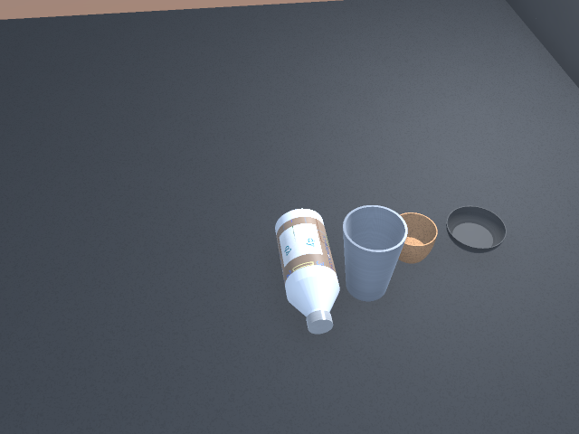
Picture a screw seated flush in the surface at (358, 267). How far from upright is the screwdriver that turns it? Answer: 84°.
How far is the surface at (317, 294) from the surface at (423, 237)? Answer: 0.206 meters.
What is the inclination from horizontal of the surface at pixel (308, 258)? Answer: 3°.
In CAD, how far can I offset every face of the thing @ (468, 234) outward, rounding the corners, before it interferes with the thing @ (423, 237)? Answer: 0.022 meters.
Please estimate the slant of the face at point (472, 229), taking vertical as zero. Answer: 90°.
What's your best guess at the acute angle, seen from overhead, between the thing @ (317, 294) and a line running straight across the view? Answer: 82°.
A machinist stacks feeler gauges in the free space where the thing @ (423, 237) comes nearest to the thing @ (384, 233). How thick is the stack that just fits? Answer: 0.026 meters.
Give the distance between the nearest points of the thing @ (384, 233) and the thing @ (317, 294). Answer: 0.013 meters.
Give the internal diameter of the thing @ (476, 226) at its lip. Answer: 0.078 meters.
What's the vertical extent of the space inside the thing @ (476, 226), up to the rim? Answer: 0.022 meters.
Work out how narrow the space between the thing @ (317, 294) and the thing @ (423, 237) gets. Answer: 0.085 meters.
